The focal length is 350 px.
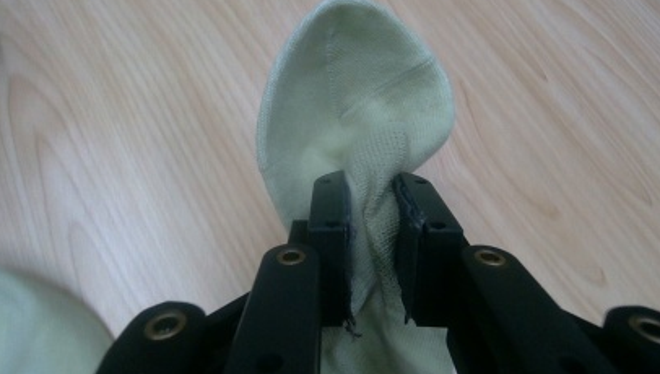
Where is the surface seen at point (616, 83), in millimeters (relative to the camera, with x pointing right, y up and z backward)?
(199, 72, -240)

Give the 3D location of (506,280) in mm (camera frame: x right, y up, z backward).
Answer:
(33, -17, -64)

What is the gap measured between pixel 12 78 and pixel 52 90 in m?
0.021

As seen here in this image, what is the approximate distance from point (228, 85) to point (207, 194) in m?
0.065

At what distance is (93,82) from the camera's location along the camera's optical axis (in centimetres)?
19.0

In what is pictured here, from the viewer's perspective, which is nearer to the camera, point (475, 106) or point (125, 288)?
point (125, 288)

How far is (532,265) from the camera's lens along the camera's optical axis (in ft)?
0.622

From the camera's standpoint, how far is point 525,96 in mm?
226

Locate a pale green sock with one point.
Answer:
(348,96)

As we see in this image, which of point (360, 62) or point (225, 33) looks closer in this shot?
point (360, 62)

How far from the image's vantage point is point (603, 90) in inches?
9.31

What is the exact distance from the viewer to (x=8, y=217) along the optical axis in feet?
0.535

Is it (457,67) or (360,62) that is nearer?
(360,62)

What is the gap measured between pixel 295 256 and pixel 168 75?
16.7cm

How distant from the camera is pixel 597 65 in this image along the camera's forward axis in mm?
244

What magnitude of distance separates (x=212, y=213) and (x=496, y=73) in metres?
0.196

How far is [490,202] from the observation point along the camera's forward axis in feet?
0.651

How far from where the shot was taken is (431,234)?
0.245ft
